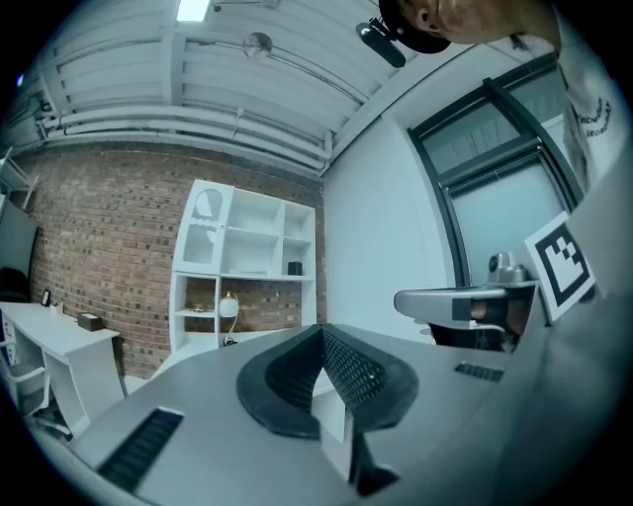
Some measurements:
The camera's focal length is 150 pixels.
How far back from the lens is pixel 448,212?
Pixel 448,212 appears at a camera distance of 32.8 in.

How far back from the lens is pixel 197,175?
Pixel 197,175 appears at a camera distance of 43.0 in.

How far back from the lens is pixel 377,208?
Pixel 377,208 appears at a camera distance of 44.4 in.

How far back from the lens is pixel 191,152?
Pixel 191,152 appears at a camera distance of 42.6 in.

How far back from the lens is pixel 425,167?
Pixel 425,167 appears at a camera distance of 37.7 in.

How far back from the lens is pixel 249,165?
Pixel 249,165 appears at a camera distance of 55.4 in.

